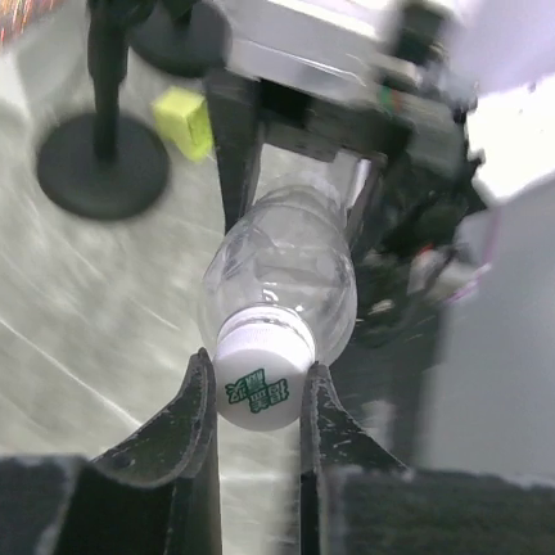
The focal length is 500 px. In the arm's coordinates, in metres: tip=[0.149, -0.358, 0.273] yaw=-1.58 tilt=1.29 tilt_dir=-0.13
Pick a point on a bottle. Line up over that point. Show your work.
Bottle: pixel (278, 298)
Going straight down, the gripper lands at: (272, 371)
Gap right in the picture ≈ 0.002 m
Gap up in the picture ≈ 0.025 m
Picture right, in the arm's axes = (cos(yaw), sin(yaw)) = (cos(-1.58), sin(-1.58)) = (-0.009, -1.000)
Picture up, in the arm's axes = (-sin(yaw), cos(yaw)) = (1.000, -0.009)
Move = gap right × picture right + gap up × picture up = 0.002 × (-0.009, -1.000) + 0.025 × (1.000, -0.009) = (0.025, -0.002) m
Goal = tip + move = (0.149, -0.358) + (0.025, -0.002) = (0.174, -0.360) m
Distance to move = √(0.025² + (-0.002)²) = 0.025 m
Lined up already (within 0.02 m)? 0.025 ≥ 0.02, so no
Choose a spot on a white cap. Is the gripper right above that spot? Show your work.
White cap: pixel (264, 356)
Going straight down, the gripper lands at: (272, 371)
Gap right in the picture ≈ -0.009 m
Gap up in the picture ≈ 0.000 m
Picture right, in the arm's axes = (cos(yaw), sin(yaw)) = (cos(-1.58), sin(-1.58)) = (-0.009, -1.000)
Picture up, in the arm's axes = (-sin(yaw), cos(yaw)) = (1.000, -0.009)
Move = gap right × picture right + gap up × picture up = -0.009 × (-0.009, -1.000) + 0.000 × (1.000, -0.009) = (0.000, 0.009) m
Goal = tip + move = (0.149, -0.358) + (0.000, 0.009) = (0.149, -0.349) m
Distance to move = √(0.000² + 0.009²) = 0.009 m
Lined up (within 0.02 m)? 0.009 < 0.02, so yes
